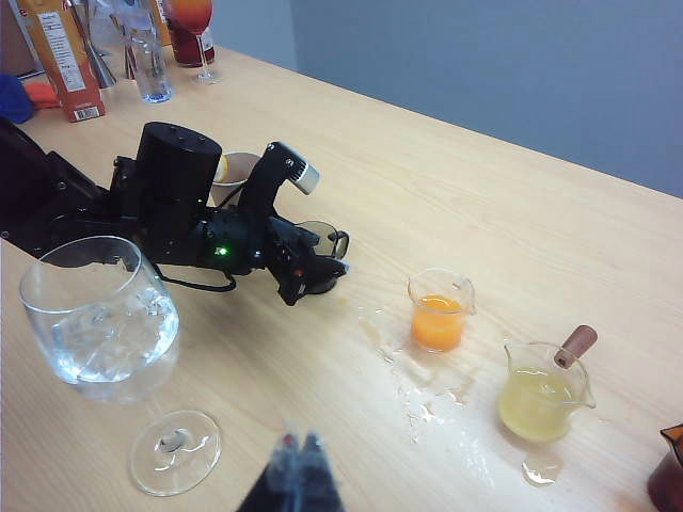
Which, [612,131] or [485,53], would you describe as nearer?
[612,131]

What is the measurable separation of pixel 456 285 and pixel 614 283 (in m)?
0.194

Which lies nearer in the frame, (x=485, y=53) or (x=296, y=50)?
(x=485, y=53)

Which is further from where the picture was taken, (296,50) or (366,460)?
(296,50)

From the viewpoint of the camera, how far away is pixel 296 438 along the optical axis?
40.7cm

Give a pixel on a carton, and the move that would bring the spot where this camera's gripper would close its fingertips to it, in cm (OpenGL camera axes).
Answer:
[64,54], offset (-46.1, 36.9, -71.2)

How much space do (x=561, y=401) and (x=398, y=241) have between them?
0.877ft

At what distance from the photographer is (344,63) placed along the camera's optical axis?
5.576ft

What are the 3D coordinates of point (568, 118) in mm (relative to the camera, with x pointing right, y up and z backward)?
(582, 358, -1287)

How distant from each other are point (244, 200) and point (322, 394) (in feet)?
0.625

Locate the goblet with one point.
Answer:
[101,321]

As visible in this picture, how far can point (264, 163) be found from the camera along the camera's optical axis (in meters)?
0.432

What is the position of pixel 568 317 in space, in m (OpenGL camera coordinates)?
(0.225, -0.064, -0.498)

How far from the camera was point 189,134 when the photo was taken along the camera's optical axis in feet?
1.302

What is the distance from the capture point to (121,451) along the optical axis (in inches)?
15.87

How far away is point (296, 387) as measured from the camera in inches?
17.51

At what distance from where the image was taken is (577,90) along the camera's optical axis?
123.4 cm

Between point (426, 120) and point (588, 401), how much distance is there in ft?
1.876

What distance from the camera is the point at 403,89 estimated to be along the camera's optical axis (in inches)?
62.15
